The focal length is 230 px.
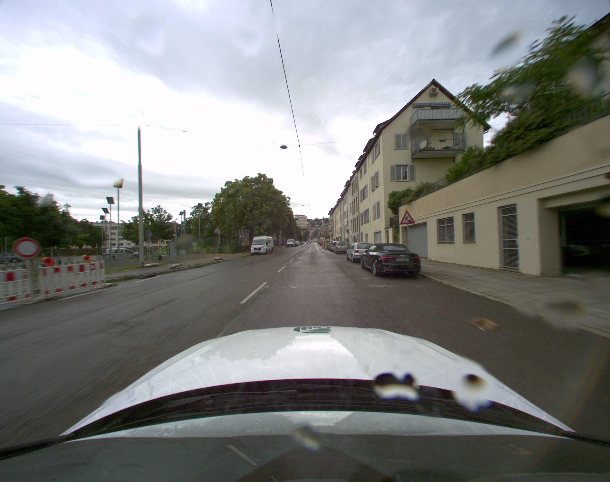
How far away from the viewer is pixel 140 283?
965cm

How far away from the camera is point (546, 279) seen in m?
6.96

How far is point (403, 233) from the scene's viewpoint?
19030mm

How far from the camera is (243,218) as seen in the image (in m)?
38.8

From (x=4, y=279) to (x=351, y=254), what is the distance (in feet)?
49.8

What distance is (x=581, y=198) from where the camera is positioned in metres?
6.52

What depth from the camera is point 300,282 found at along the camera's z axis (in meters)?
8.36

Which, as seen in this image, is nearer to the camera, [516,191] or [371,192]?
[516,191]

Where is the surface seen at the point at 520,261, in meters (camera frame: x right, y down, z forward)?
(7.60, 0.79, 8.21)

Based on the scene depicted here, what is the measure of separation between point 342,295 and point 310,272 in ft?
14.7

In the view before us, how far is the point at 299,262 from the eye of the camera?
16211 mm

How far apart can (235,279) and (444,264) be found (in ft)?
33.4

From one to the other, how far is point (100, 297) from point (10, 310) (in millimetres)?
1885

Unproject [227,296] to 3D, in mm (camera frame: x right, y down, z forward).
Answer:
(-2365, 1605, 6573)

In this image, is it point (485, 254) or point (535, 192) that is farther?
point (485, 254)

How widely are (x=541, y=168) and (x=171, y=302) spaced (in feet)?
39.0

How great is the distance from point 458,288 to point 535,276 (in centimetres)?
272

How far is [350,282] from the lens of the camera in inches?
324

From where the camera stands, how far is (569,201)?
6.80 m

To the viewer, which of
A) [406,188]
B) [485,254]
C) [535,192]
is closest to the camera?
[535,192]

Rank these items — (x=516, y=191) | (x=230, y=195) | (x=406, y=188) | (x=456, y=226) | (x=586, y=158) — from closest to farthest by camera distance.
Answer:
(x=586, y=158) < (x=516, y=191) < (x=456, y=226) < (x=406, y=188) < (x=230, y=195)

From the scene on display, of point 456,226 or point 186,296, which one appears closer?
point 186,296

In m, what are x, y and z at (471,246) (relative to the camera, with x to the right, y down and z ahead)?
(7.67, 0.29, 10.76)
